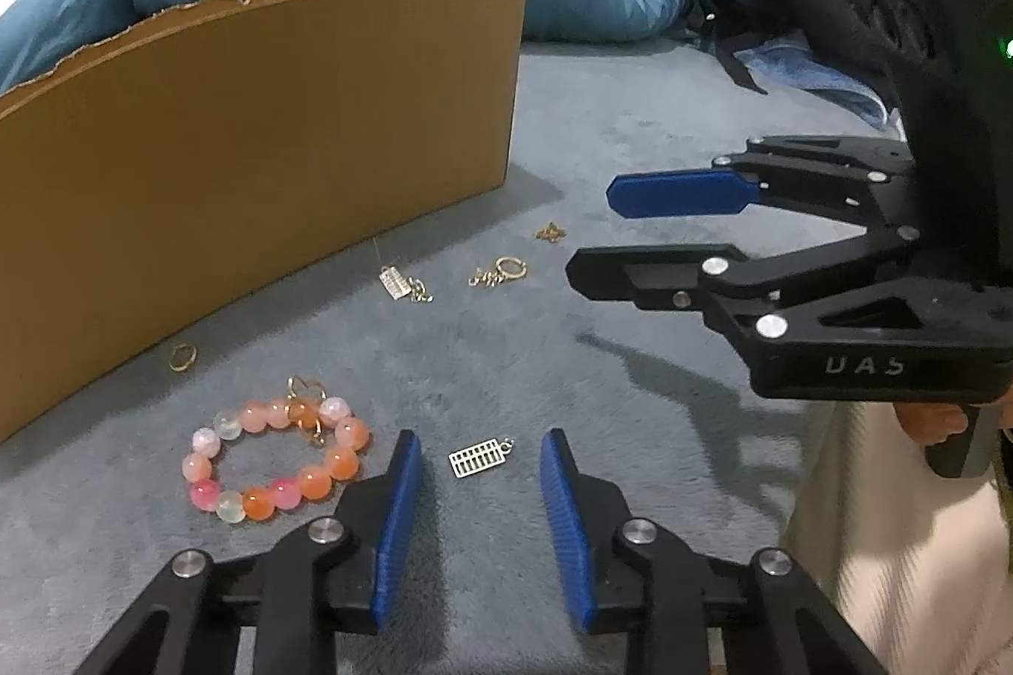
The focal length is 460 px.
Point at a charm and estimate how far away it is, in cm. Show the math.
Position in the image: (488, 454)
Endpoints: (452, 467), (514, 444)
Span in pixels = √((514 - 452)² + (467 - 444)²) = 66 px
Physical span ≈ 1.9 cm
Distance = focal length × physical span / span in pixels = 460 × 1.9 / 66 = 13.2 cm
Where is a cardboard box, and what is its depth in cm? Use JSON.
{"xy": [207, 152], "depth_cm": 12.0}
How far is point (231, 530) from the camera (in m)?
0.109
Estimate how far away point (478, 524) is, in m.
0.117
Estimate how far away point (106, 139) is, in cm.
9.2
